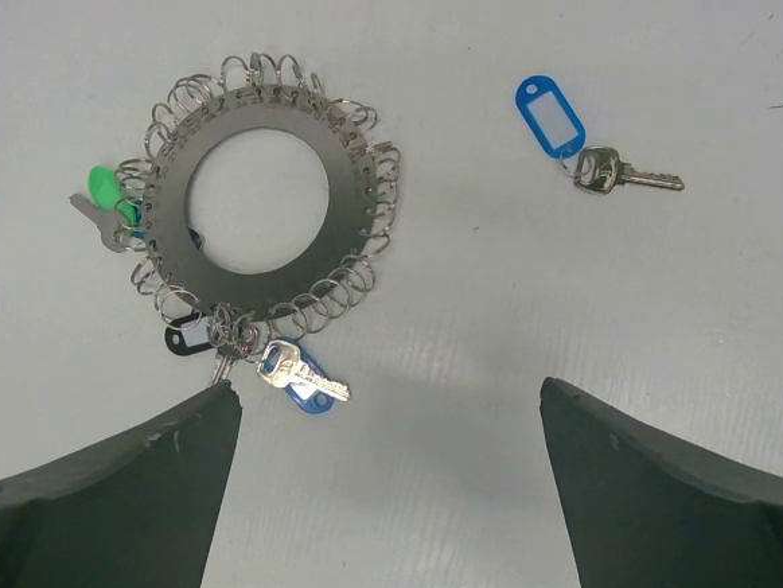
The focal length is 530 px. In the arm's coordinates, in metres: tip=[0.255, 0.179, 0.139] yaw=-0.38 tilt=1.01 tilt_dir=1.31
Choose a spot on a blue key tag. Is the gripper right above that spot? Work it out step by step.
Blue key tag: at (310, 400)
Where the gripper would land: (437, 391)
Offset right in the picture: about -0.068 m
Offset up in the picture: about -0.005 m
Picture right, in the arm's axes = (cos(yaw), sin(yaw)) = (cos(-0.38), sin(-0.38)) = (0.929, -0.371)
Picture up, in the arm's axes = (-sin(yaw), cos(yaw)) = (0.371, 0.929)
Move = offset right * picture right + offset up * picture up = -0.068 * (0.929, -0.371) + (-0.005) * (0.371, 0.929) = (-0.065, 0.021) m
Target = tip + move = (0.255, 0.179) + (-0.065, 0.021) = (0.190, 0.200) m
Length of the move = sqrt((-0.065)^2 + 0.021^2) = 0.068 m
Lined up (within 0.02 m)? 0.068 >= 0.02, so no
